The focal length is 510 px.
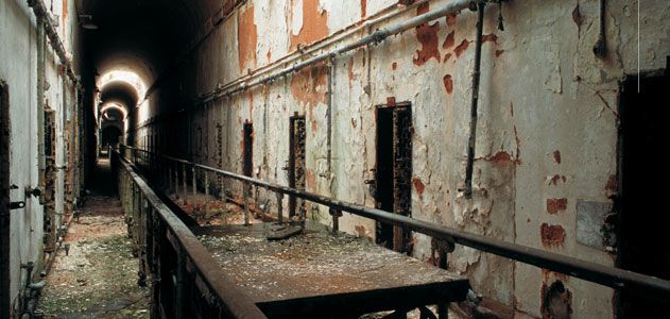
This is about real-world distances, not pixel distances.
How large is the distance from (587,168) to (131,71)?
30701 mm

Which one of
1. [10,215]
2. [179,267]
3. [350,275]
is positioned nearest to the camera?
[179,267]

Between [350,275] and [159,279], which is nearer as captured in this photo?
[350,275]

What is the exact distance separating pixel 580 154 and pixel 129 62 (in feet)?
89.0

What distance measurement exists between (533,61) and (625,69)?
82cm

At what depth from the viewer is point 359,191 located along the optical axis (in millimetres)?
6871

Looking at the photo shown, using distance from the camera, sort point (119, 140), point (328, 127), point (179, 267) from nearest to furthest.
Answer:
point (179, 267), point (328, 127), point (119, 140)

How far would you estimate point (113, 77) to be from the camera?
3162cm

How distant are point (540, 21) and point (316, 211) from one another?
17.0 feet

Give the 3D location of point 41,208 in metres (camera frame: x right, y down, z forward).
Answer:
(-3.53, 0.60, 6.16)

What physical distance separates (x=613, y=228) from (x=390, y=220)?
5.15ft

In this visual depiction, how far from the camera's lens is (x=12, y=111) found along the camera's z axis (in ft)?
13.6

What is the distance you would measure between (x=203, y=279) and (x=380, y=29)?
16.6 feet

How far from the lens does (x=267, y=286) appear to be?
8.24 feet

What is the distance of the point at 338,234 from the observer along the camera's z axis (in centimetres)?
393

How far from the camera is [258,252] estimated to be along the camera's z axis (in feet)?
10.8

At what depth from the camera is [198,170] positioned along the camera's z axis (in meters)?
16.9

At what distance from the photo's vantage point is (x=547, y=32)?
3980 millimetres

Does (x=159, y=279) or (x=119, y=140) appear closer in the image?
(x=159, y=279)

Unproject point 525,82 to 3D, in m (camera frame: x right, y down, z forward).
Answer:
(1.57, -0.63, 4.21)

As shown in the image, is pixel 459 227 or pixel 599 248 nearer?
pixel 599 248

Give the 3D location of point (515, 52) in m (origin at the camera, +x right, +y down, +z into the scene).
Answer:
(1.52, -0.90, 4.30)

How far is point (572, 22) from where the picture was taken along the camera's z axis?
3746 millimetres
